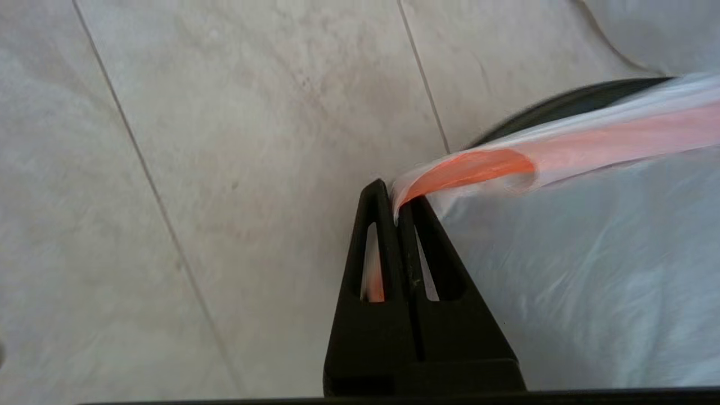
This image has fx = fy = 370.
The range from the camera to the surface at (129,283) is 38 cm.
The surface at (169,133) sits 38 cm from the camera.
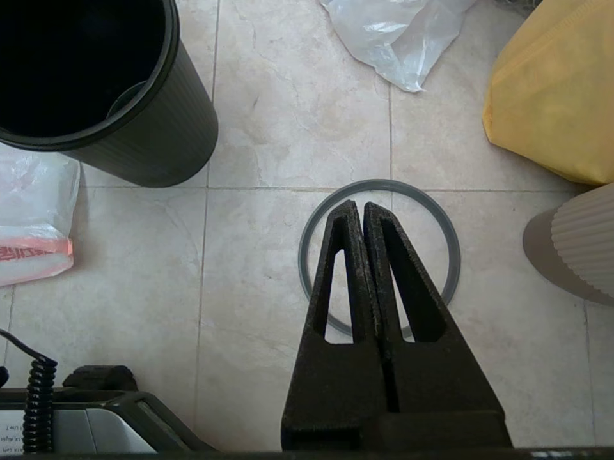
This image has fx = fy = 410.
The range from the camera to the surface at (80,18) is 57 cm.
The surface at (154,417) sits 44 cm from the camera.
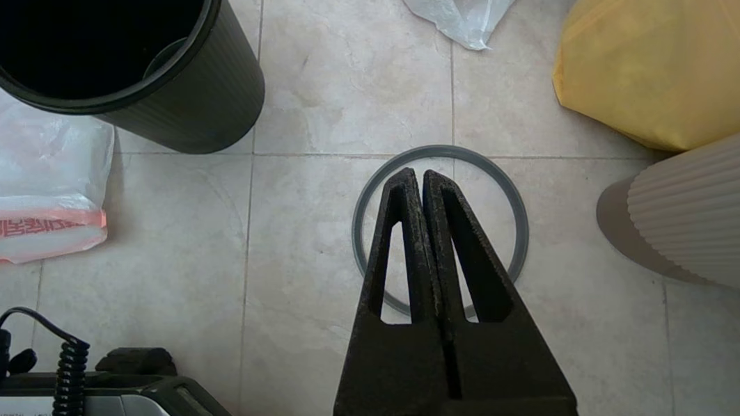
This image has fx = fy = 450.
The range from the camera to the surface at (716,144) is 45 cm.
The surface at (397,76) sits 69 cm from the camera.
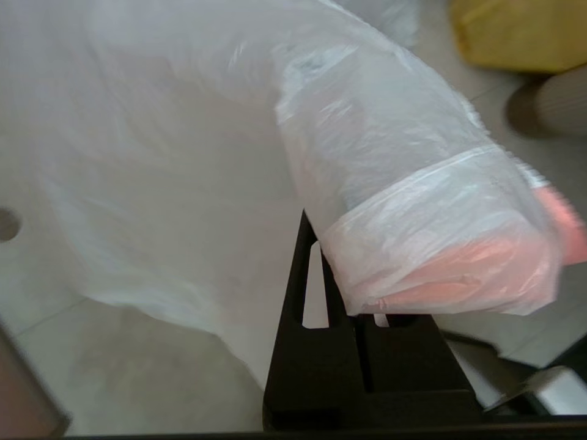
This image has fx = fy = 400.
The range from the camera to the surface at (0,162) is 70 cm.
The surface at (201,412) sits 78 cm from the camera.
